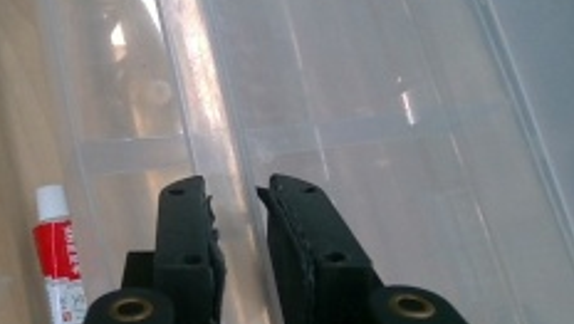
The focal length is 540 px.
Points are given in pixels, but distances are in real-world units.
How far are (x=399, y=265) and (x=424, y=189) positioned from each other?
3.4 cm

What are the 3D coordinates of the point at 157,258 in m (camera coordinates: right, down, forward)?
(-0.020, 0.015, 0.079)

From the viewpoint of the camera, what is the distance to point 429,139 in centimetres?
23.0

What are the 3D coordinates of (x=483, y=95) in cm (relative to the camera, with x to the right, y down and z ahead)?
(8.2, -2.8, 24.8)

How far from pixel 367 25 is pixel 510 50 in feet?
0.23

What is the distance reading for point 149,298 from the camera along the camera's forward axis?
0.230 feet

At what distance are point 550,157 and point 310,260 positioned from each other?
19.9 cm

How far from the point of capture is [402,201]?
0.706ft

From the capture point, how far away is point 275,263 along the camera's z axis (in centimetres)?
9.8

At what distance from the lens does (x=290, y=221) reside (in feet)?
0.31

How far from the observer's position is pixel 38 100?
263mm

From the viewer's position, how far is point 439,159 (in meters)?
0.23

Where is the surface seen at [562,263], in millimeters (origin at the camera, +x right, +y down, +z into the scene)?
(109, 41, 237)

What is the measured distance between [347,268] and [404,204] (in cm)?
14.1

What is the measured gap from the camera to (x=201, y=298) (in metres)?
0.08

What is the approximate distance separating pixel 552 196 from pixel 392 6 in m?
0.10

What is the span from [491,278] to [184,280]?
17.4cm

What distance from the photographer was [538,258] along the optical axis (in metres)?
0.23
